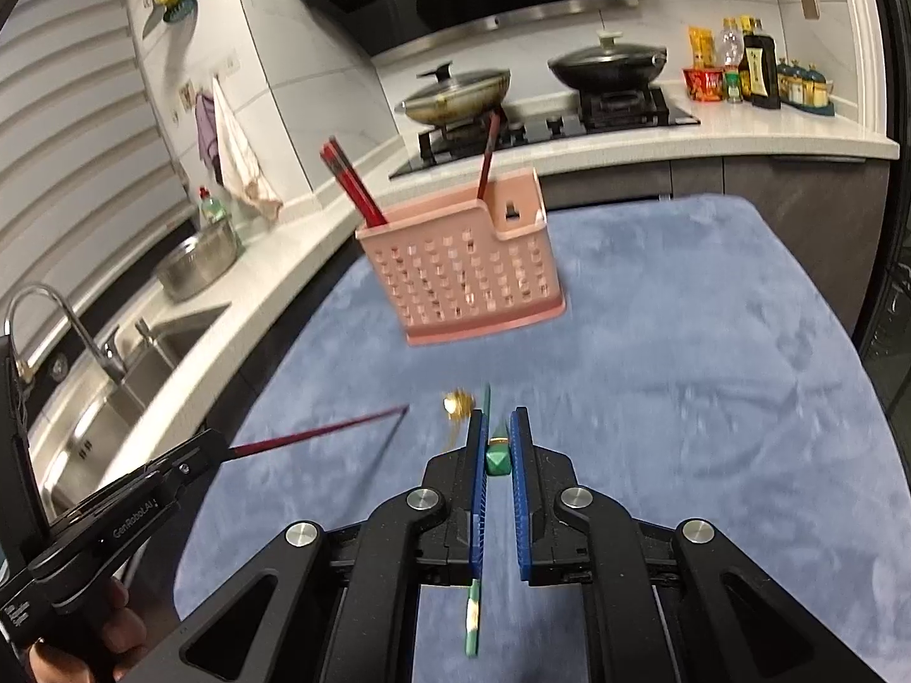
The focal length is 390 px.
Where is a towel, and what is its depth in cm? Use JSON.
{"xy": [246, 182], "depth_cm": 76.8}
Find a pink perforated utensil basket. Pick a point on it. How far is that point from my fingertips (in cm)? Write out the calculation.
Where the fingertips would meet: at (503, 434), depth ≈ 12.9 cm
Pink perforated utensil basket: at (464, 265), depth ≈ 37.9 cm
Forward = object depth - fingertip depth = 37.9 - 12.9 = 25.0 cm
Right of the fingertips ≈ -3.6 cm
Down from the fingertips ≈ -9.6 cm
Distance = sqrt(forward^2 + right^2 + down^2) = sqrt(25.0^2 + (-3.6)^2 + (-9.6)^2) = 27.0 cm
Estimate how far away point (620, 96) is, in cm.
85.8
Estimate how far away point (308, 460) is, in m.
0.352
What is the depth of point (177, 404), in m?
0.385
